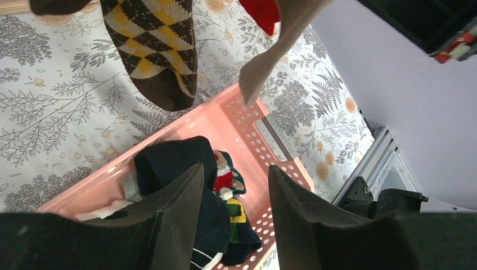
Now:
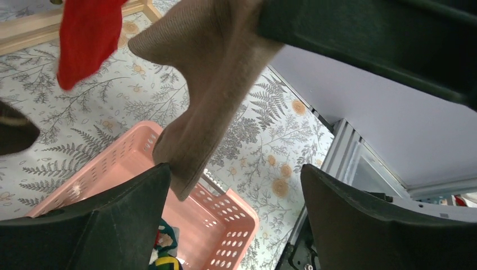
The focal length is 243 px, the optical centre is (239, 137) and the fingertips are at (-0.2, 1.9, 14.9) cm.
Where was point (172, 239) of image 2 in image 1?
[243, 186]
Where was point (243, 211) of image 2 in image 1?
[304, 178]
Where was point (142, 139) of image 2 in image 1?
[228, 99]
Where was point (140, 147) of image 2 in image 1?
[224, 104]
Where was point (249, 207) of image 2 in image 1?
[308, 177]
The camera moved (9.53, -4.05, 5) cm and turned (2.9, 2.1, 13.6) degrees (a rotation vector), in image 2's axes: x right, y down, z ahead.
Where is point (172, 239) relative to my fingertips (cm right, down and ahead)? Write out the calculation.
Same point in image 1: (243, 186)
Lens distortion: small
With the camera's turn undone = (243, 186) rotated by (-2.9, -2.1, -13.6) degrees = (247, 197)
Parallax in x = 247 - 172 = 75 px
Pixels from centre = 247 - 239 = 8 px
Depth = (focal length * move right - pixels from centre * move ahead) / parallax = (243 * 9.53 - 8 * 5) / 75 = (2315.79 - 40) / 75 = 2275.79 / 75 = 30.3 cm
Right of the camera ~ -8.5 cm
Down from the camera ~ 12.9 cm
Offset = (right, down, depth) - fingertips = (-8.5, 12.9, 30.3) - (-0.2, 1.9, 14.9) = (-8.3, 11.0, 15.4) cm
Would the fingertips close on that exact spot? no
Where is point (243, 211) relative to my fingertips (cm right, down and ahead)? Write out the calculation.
Same point in image 1: (304, 178)
Lens distortion: small
With the camera's turn undone = (304, 178) rotated by (-2.9, -2.1, -13.6) degrees = (304, 175)
Parallax in x = 304 - 243 = 61 px
Pixels from centre = 304 - 239 = 65 px
Depth = (focal length * move right - pixels from centre * move ahead) / parallax = (243 * 9.53 - 65 * 5) / 61 = (2315.79 - 325) / 61 = 1990.79 / 61 = 32.6 cm
Right of the camera = (x - centre x) * depth / focal length = (243 - 239) * 32.6 / 243 = 0.5 cm
Down from the camera = (y - centre y) * depth / focal length = (211 - 137) * 32.6 / 243 = 9.9 cm
Offset = (right, down, depth) - fingertips = (0.5, 9.9, 32.6) - (-0.2, 1.9, 14.9) = (0.7, 8.0, 17.7) cm
Would the fingertips close on that exact spot? no
